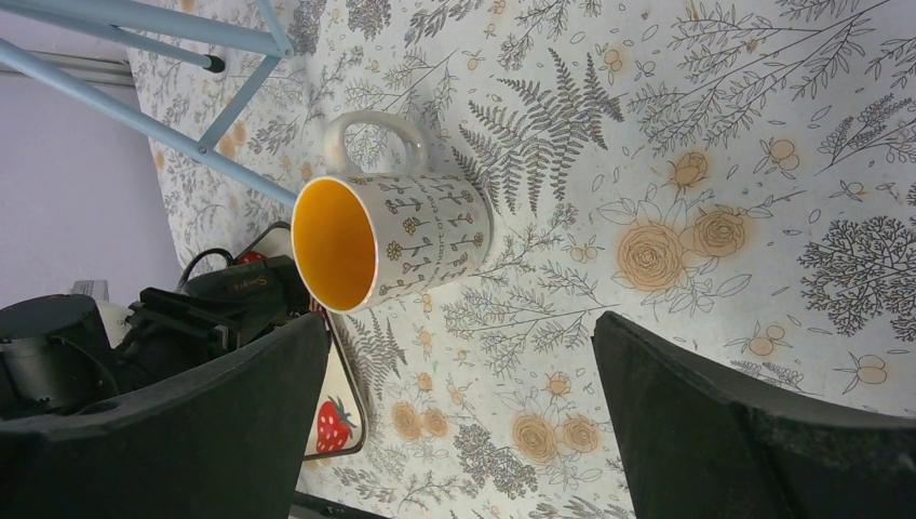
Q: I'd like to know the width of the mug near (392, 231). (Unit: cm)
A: 12.8 cm
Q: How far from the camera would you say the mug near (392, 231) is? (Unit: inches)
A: 10.8 in
